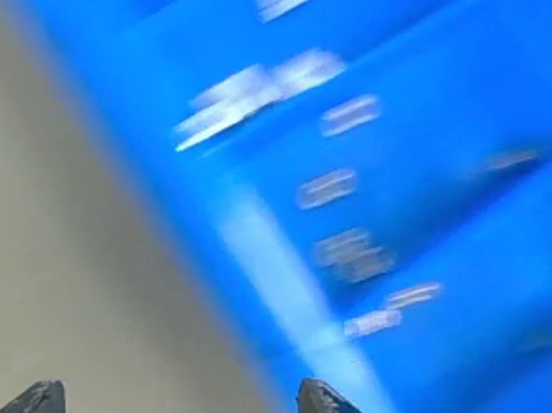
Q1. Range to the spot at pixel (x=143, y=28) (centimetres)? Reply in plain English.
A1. From the lens, the spot at pixel (x=143, y=28) is about 34.8 centimetres away.

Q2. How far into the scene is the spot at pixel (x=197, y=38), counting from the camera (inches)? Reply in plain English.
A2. The distance from the camera to the spot at pixel (x=197, y=38) is 14.0 inches.

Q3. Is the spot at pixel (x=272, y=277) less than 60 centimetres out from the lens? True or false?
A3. true

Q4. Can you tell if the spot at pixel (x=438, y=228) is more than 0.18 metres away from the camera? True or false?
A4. true

